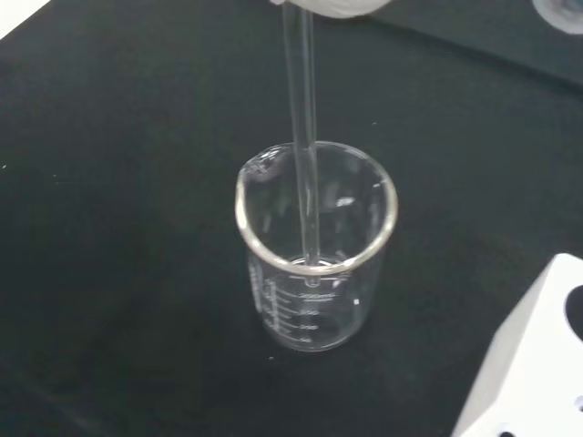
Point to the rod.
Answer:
(302, 136)

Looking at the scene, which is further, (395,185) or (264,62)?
(264,62)

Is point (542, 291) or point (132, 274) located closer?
point (542, 291)

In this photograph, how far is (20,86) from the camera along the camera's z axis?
0.416 m

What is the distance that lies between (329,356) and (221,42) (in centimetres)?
26.9

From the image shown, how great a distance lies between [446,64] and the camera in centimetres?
42.5

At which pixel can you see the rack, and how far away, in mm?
[532,364], 208 mm

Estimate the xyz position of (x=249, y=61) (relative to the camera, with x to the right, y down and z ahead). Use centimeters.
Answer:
(-3.5, -12.2, 43.0)

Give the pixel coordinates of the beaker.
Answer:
(315, 264)

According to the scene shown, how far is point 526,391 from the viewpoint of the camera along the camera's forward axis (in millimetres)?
202

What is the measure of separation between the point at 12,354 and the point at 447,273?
24.6 cm

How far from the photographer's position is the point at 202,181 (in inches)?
14.38

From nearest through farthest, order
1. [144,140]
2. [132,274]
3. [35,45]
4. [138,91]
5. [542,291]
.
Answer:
[542,291] → [132,274] → [144,140] → [138,91] → [35,45]

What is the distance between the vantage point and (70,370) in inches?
11.66

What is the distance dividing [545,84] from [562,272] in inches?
9.16

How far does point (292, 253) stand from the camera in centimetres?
31.0

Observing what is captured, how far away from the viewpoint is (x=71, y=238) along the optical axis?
342 millimetres

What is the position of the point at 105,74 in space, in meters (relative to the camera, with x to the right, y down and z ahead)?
(-0.142, -0.110, 0.423)

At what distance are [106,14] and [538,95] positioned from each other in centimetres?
34.6

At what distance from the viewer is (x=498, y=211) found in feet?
1.149
